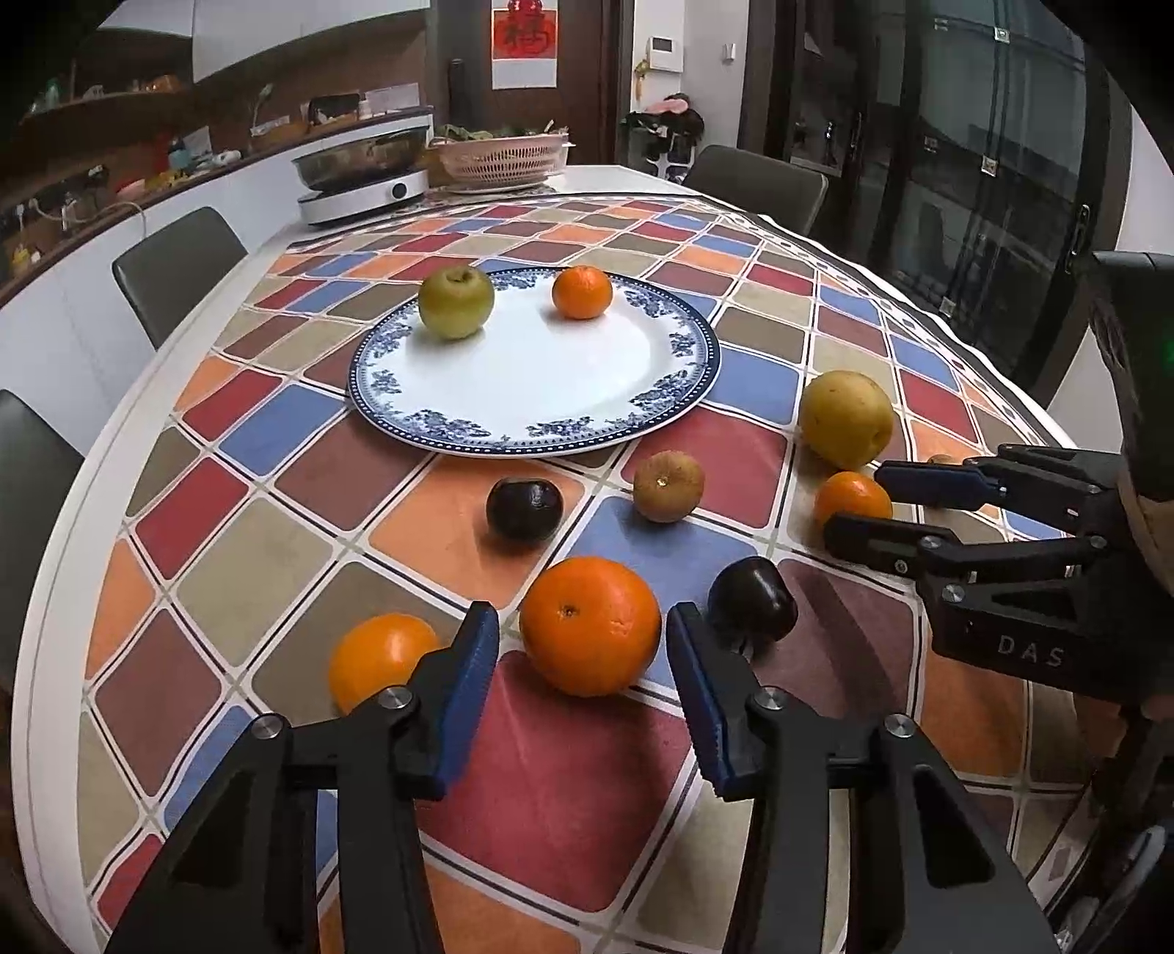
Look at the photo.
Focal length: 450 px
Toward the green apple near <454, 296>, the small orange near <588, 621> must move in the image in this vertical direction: up.
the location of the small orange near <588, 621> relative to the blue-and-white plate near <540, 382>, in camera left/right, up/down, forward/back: 0.9 in to the right, 3.6 in down and 4.6 in back
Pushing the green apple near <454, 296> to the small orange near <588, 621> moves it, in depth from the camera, closer
